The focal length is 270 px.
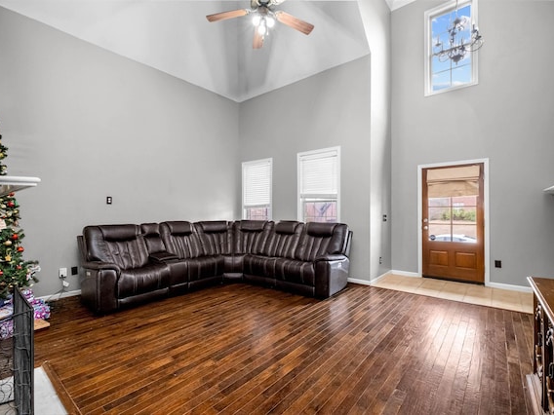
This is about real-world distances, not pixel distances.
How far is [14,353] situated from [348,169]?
15.5 ft

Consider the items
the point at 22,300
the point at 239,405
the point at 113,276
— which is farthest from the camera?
the point at 113,276

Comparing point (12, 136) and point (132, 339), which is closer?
point (132, 339)

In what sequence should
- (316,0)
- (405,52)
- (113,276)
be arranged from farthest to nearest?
(405,52), (316,0), (113,276)

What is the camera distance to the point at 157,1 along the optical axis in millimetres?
4370

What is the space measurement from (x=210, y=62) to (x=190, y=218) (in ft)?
10.7

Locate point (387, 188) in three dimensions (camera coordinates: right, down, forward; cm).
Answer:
(216, -37, 542)

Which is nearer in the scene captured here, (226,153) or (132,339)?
(132,339)

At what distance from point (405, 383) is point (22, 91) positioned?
17.9ft

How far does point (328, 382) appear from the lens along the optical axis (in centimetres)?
207

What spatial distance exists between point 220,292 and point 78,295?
6.93 feet

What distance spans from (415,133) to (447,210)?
61.0 inches

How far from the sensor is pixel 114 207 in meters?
4.46

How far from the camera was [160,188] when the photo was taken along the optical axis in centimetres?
510

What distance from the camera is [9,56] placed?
3440 millimetres

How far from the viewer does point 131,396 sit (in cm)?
186

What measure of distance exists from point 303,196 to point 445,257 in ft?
9.12

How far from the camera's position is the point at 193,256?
15.6 feet

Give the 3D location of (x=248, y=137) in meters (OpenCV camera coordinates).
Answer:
(-0.70, -1.67, 6.53)

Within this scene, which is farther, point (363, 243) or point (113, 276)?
point (363, 243)

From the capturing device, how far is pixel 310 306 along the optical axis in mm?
3662

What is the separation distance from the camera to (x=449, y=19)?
508 cm

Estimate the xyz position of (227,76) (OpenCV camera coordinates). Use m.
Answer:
(-1.12, -2.95, 6.10)
